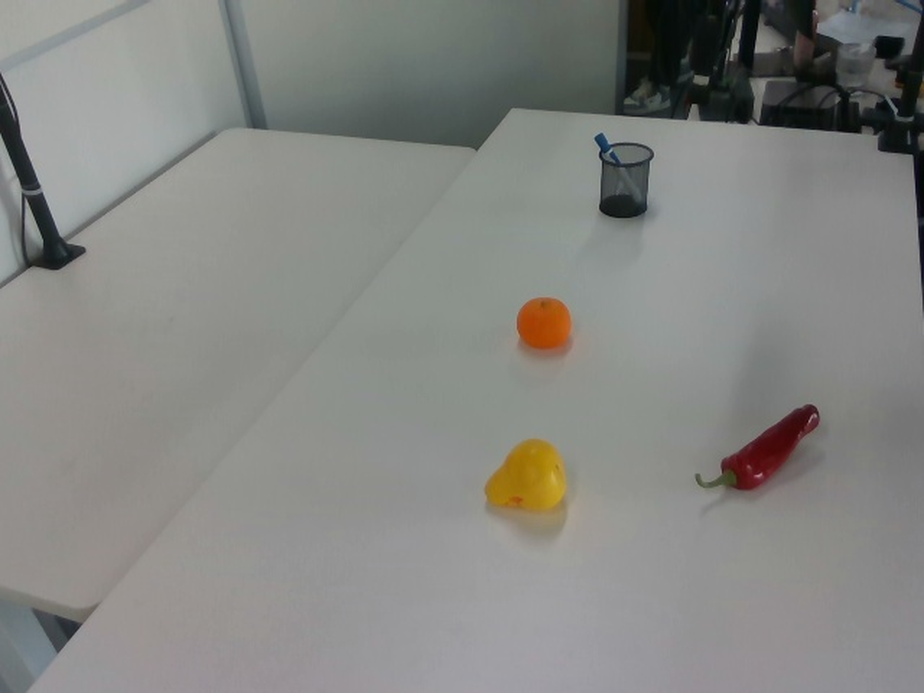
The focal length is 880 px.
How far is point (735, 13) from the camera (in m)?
1.017
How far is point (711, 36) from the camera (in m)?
0.968
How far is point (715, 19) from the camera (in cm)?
96.0
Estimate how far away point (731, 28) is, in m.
0.997
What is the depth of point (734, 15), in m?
1.018
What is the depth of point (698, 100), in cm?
102.5
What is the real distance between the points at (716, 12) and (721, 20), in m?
0.029
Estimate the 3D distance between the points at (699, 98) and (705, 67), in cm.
4.6
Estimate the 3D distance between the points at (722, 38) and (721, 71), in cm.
9.1
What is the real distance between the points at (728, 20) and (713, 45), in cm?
5.4
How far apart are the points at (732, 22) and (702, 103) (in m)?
0.092
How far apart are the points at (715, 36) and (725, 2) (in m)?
0.044
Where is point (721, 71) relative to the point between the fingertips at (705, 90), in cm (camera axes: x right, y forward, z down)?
2.6, 2.3, -3.0
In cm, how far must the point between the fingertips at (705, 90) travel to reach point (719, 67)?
4.7
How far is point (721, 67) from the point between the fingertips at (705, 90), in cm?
4.7
